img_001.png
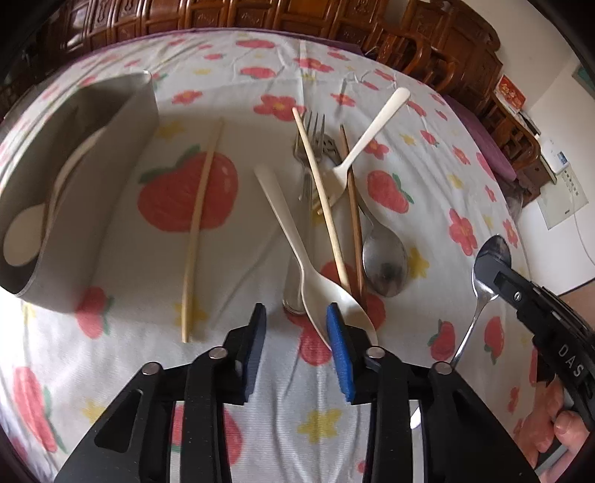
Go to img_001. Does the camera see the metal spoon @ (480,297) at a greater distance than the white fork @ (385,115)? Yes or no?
No
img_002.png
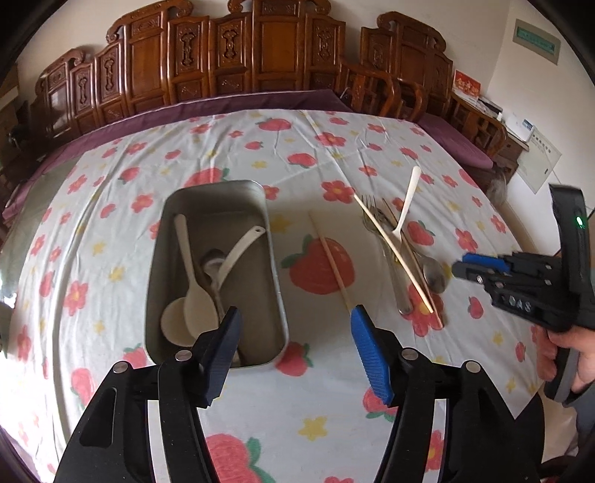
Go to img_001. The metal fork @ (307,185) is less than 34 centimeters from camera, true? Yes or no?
Yes
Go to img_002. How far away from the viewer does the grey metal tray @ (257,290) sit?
Around 24.2 centimeters
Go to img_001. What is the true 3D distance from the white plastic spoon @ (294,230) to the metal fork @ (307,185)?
Around 4.5 centimeters
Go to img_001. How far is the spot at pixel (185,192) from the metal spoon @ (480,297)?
Around 21.8 centimeters
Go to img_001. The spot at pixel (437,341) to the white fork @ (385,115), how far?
Around 19.0 centimeters
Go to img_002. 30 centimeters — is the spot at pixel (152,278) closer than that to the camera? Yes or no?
Yes
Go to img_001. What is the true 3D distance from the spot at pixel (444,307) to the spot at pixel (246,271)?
Around 16.3 centimeters
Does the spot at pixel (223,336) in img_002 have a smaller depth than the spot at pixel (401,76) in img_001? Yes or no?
Yes
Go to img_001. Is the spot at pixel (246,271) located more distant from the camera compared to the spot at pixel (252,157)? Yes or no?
No
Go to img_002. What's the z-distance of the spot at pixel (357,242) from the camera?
Around 29.2 centimeters
